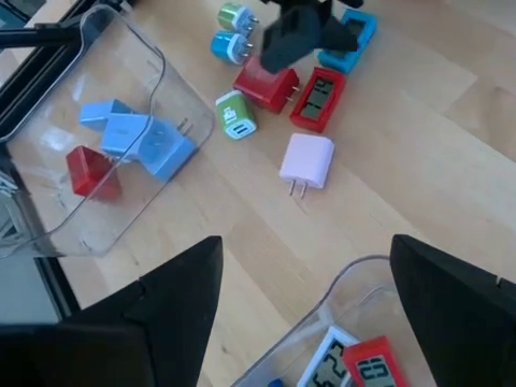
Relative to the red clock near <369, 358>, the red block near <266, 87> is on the left in the image.
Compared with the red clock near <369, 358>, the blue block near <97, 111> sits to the left in the photo.
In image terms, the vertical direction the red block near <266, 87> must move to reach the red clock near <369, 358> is down.
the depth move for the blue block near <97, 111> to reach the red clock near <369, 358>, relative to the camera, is closer
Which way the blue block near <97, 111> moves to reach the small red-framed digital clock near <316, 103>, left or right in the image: right.
